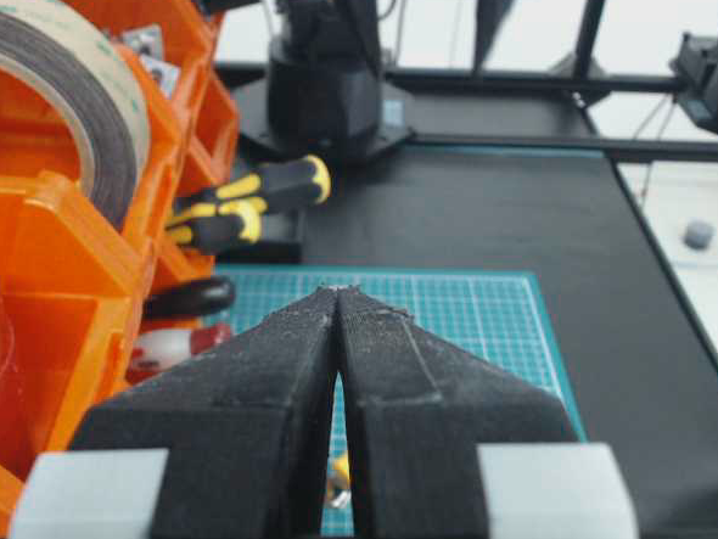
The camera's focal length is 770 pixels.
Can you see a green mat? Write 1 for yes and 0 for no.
1

